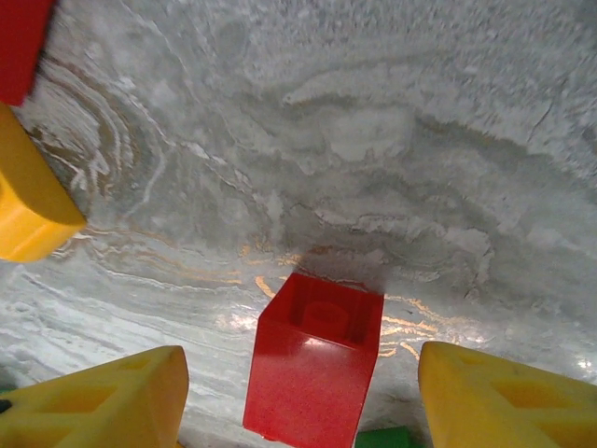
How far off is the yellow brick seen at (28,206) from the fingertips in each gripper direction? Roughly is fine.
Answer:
left 0.09 meters; up 0.02 meters; forward 0.05 meters
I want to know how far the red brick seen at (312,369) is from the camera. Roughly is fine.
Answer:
~0.09 meters
